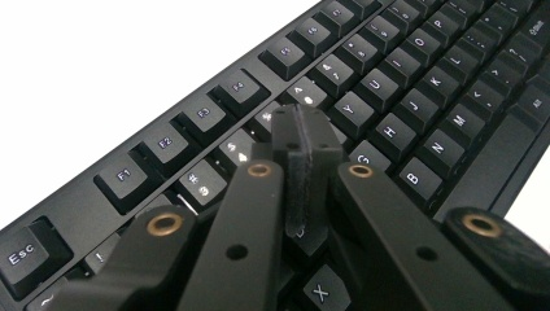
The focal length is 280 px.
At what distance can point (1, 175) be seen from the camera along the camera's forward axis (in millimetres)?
119

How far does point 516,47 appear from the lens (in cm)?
14.2

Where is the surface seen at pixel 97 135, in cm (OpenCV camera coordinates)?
(-8.2, -0.9, 12.9)

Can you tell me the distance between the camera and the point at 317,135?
8.5 centimetres

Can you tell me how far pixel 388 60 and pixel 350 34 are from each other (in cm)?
2.3

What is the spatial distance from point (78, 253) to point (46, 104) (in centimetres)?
8.3

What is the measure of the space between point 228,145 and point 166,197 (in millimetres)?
29

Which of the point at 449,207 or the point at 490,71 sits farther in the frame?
the point at 490,71

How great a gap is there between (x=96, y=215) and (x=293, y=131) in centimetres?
7.5

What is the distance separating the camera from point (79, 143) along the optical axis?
12.7 centimetres

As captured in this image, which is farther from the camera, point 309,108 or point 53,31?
point 53,31

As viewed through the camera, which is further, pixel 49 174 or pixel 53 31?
pixel 53 31

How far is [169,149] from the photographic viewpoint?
10.6 cm

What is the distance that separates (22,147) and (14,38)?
0.068 meters

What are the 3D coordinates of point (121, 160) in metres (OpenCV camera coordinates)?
(-0.057, 0.002, 0.104)

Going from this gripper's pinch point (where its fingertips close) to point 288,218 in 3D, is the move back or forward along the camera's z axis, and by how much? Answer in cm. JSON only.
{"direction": "back", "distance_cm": 2.0}

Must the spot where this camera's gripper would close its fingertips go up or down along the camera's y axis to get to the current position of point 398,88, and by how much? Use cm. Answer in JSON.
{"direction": "up", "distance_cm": 2.5}

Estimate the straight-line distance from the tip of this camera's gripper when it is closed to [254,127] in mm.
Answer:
16

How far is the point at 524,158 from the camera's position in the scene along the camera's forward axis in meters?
0.123

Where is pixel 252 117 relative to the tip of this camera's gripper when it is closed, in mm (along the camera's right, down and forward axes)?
(-14, -11, 8)

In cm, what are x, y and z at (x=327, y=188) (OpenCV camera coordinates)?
(1.5, 1.0, 8.4)

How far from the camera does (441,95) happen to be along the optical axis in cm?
12.6

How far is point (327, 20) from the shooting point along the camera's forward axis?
5.46 inches

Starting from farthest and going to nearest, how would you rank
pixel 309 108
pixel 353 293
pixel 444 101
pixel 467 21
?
pixel 467 21 → pixel 444 101 → pixel 309 108 → pixel 353 293

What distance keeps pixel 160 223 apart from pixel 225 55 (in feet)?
0.377

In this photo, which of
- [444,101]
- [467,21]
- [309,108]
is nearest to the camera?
[309,108]

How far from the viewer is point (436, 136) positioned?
4.65 inches
